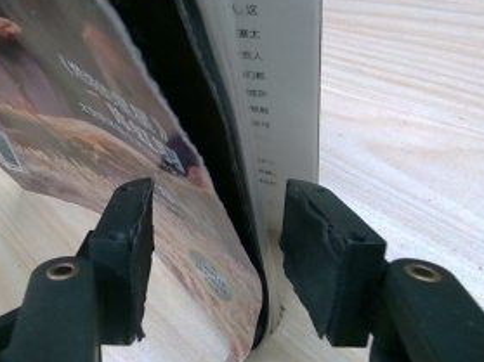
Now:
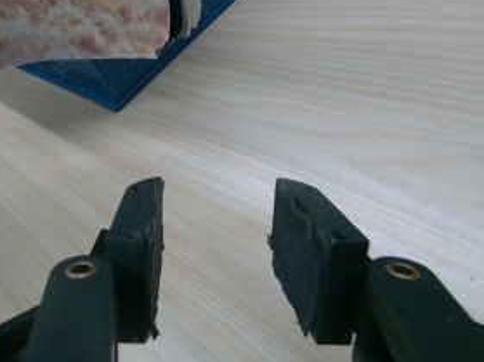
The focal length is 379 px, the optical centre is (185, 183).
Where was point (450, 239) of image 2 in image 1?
[461, 229]
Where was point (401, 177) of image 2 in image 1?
[418, 166]
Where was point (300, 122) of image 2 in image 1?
[320, 102]
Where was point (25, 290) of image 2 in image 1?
[29, 246]
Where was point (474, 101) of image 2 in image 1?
out of view
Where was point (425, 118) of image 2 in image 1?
[446, 111]
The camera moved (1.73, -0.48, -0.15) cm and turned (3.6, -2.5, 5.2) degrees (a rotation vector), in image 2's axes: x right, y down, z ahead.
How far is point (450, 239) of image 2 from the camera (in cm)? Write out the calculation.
In image 1: (461, 229)
Lens distortion: small
With the camera's turn undone = (461, 229) rotated by (-3.6, 2.5, -5.2) degrees = (494, 228)
Shift in x = 494 - 450 = 44 px
Pixels from centre = 494 - 185 = 309 px
Depth = (focal length · move right - pixels from centre · move ahead) / shift = (379 · 1.73 - 309 · (-0.15)) / 44 = (655.67 - (-46.35)) / 44 = 702.02 / 44 = 16.0 cm
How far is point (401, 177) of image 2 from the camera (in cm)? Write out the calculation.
In image 1: (418, 166)
Lens distortion: small
With the camera's turn undone = (418, 166) rotated by (-3.6, 2.5, -5.2) degrees = (439, 167)
Shift in x = 439 - 401 = 38 px
Pixels from centre = 439 - 185 = 254 px
Depth = (focal length · move right - pixels from centre · move ahead) / shift = (379 · 1.73 - 254 · (-0.15)) / 38 = (655.67 - (-38.1)) / 38 = 693.77 / 38 = 18.3 cm
